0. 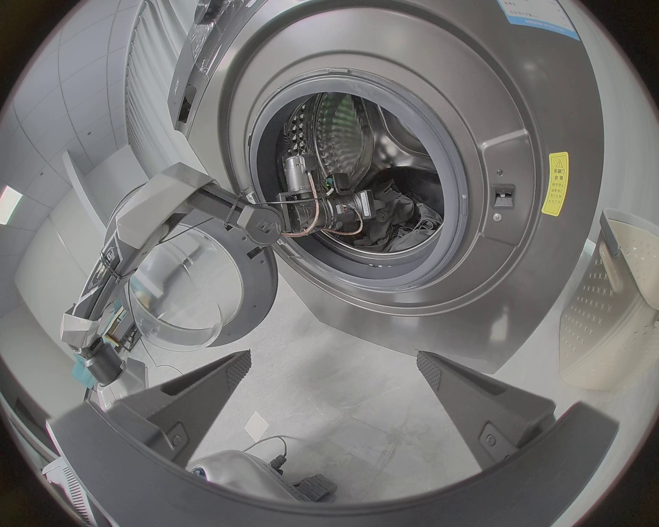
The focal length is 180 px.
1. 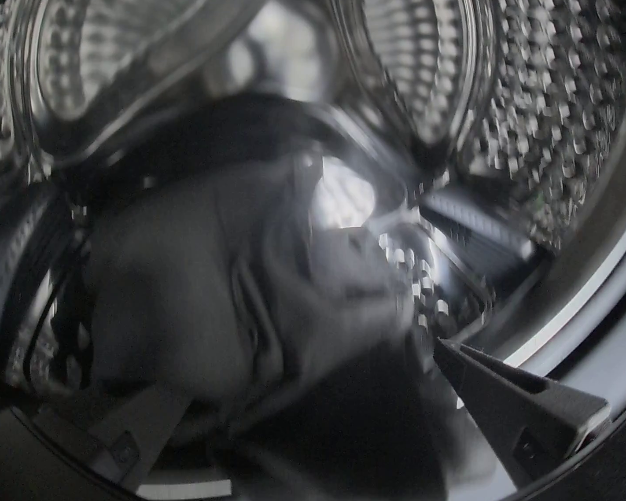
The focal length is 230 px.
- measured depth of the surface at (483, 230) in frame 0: 0.142 m
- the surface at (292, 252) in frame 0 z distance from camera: 0.403 m
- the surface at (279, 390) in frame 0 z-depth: 0.537 m
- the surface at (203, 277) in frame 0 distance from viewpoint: 0.346 m
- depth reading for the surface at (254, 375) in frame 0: 0.623 m
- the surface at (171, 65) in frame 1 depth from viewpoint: 0.117 m
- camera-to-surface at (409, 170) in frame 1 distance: 0.261 m
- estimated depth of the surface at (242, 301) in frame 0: 0.403 m
